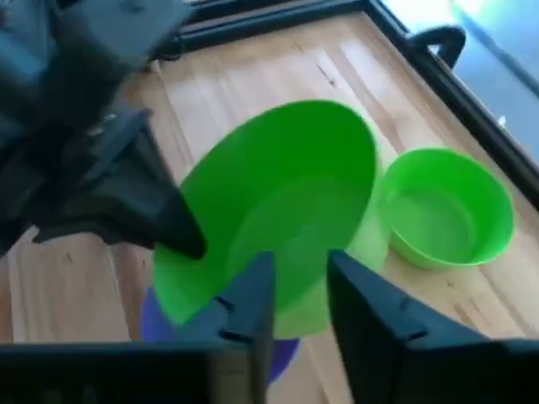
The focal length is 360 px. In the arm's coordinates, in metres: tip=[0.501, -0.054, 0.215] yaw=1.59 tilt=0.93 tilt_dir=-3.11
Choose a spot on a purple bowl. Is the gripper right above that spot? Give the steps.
Purple bowl: at (156, 327)
Spot straight below the gripper: (301, 282)
Error right in the picture ~ -0.095 m
Error up in the picture ~ 0.023 m (measured parallel to the ground, though from here the point appears below the landing spot)
Picture right, in the arm's axes = (cos(yaw), sin(yaw)) = (cos(1.59), sin(1.59)) = (-0.019, 1.000)
Picture up, in the arm's axes = (-sin(yaw), cos(yaw)) = (-1.000, -0.019)
Move = error right * picture right + error up * picture up = -0.095 * (-0.019, 1.000) + 0.023 * (-1.000, -0.019) = (-0.021, -0.095) m
Goal = tip + move = (0.501, -0.054) + (-0.021, -0.095) = (0.480, -0.149) m
Length of the move = sqrt((-0.021)**2 + (-0.095)**2) = 0.097 m
Lined up (within 0.02 m)? 0.097 >= 0.02, so no
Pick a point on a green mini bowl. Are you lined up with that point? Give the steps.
Green mini bowl: at (448, 209)
Spot straight below the gripper: (301, 282)
Error right in the picture ~ 0.166 m
Error up in the picture ~ 0.149 m
Picture right, in the arm's axes = (cos(yaw), sin(yaw)) = (cos(1.59), sin(1.59)) = (-0.019, 1.000)
Picture up, in the arm's axes = (-sin(yaw), cos(yaw)) = (-1.000, -0.019)
Move = error right * picture right + error up * picture up = 0.166 * (-0.019, 1.000) + 0.149 * (-1.000, -0.019) = (-0.152, 0.163) m
Goal = tip + move = (0.501, -0.054) + (-0.152, 0.163) = (0.349, 0.109) m
Length of the move = sqrt((-0.152)**2 + 0.163**2) = 0.223 m
Lined up (within 0.02 m)? 0.223 >= 0.02, so no
